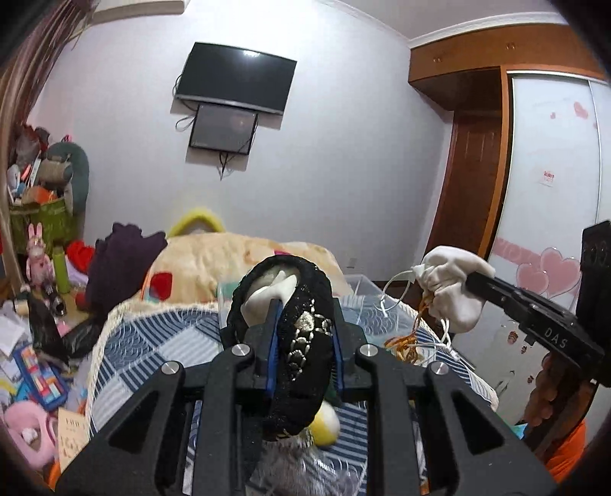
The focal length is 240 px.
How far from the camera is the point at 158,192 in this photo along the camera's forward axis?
1.286 metres

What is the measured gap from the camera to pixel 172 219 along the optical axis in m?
1.384

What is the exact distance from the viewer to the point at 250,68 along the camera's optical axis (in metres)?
1.157

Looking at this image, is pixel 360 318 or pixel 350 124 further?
pixel 350 124

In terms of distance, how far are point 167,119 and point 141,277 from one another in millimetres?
1135

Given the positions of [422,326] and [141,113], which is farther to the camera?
[141,113]

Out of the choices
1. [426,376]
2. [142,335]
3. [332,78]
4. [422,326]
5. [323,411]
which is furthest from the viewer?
[332,78]

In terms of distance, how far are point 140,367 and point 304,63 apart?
185.0cm

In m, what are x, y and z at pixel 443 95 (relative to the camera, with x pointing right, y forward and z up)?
(1.316, 1.610, 1.451)

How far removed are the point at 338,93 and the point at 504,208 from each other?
4.578 ft

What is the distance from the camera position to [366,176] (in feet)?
5.906

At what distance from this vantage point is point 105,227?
1.183 meters

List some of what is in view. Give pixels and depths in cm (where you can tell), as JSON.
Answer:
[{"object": "dark purple garment", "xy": [118, 263], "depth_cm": 54.8}, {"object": "black embroidered cap", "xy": [294, 336], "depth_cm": 9.0}, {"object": "pouch", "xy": [453, 286], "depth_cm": 15.1}, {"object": "orange tassel", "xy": [405, 340]}, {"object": "wardrobe", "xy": [554, 191]}]

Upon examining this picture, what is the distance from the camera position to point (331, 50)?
1325 millimetres

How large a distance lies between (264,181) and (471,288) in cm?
152.3

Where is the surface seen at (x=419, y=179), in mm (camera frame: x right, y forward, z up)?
(1105, 2025, 657)

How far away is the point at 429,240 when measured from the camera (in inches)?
87.31

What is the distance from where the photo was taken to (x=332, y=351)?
0.088 meters
